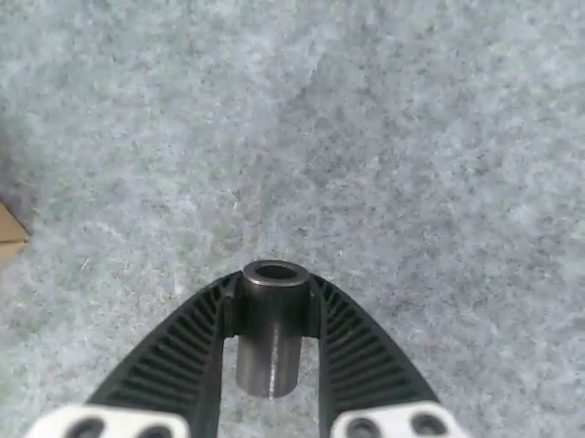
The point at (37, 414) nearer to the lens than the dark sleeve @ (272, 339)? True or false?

false

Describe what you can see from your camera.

My two black, ridged fingers are closed around a dark, shiny hollow cylinder, with its open end facing up. Below is a mottled grey surface that looks like felt or carpet. A corner of something brown, perhaps a cardboard box, pokes in at the left edge.

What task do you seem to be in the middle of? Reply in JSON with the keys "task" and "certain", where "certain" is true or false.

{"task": "holding a dark metal-looking tube, possibly to move it or place it somewhere", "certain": false}

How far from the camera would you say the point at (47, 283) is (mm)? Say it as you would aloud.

one hundred sixty millimetres

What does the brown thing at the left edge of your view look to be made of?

It looks like it's made of cardboard, though only a corner of it is in view.

